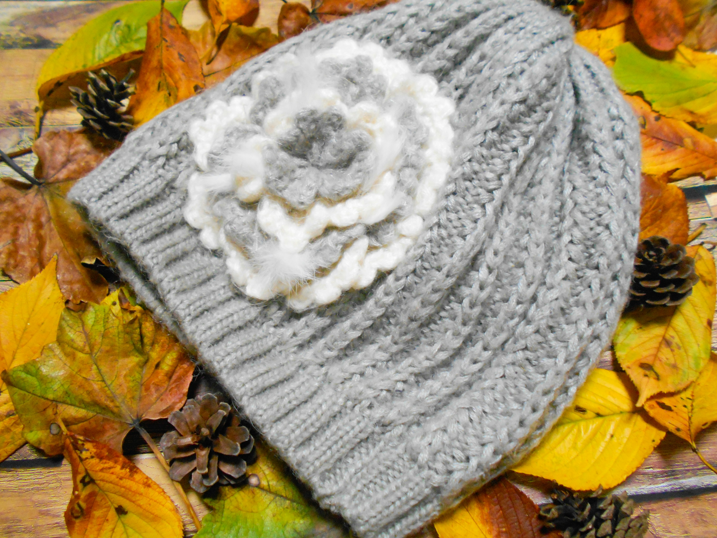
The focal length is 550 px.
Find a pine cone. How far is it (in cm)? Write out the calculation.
Pixel: (207, 444)
Opposite edges: (181, 409), (237, 483)
Apparent size = sqrt((237 - 181)^2 + (483 - 409)^2) = 93 px
Real size: about 4.3 cm
Distance from the camera = focal length * real size / apparent size = 550 * 4.3 / 93 = 25.4 cm
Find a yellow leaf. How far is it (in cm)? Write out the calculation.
Pixel: (596, 437)
Opposite edges: (548, 478), (636, 395)
Apparent size = sqrt((636 - 548)^2 + (478 - 395)^2) = 121 px
Real size: about 5.7 cm
Distance from the camera = focal length * real size / apparent size = 550 * 5.7 / 121 = 25.9 cm
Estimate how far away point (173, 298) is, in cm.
26.7
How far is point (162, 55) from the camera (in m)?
0.30
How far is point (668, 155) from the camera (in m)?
0.29
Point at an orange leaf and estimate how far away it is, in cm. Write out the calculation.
Pixel: (165, 69)
Opposite edges: (152, 117), (175, 18)
Apparent size = sqrt((175 - 152)^2 + (117 - 18)^2) = 102 px
Real size: about 5.5 cm
Distance from the camera = focal length * real size / apparent size = 550 * 5.5 / 102 = 29.7 cm
